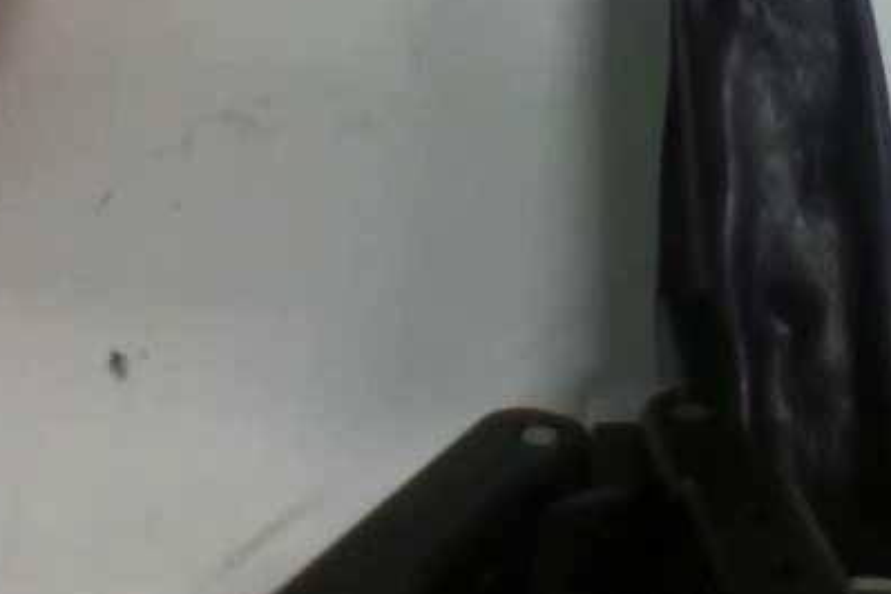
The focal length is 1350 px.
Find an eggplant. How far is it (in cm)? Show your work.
Position in the image: (780, 222)
Endpoints: (670, 87), (882, 80)
Span in the image = √((882 − 670)² + (87 − 80)²) = 212 px
True span ≈ 2.7 cm
Depth = focal length × true span / span in the image = 1350 × 2.7 / 212 = 17.2 cm
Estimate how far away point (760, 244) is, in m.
0.163
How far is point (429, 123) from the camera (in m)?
0.234
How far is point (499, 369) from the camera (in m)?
0.230
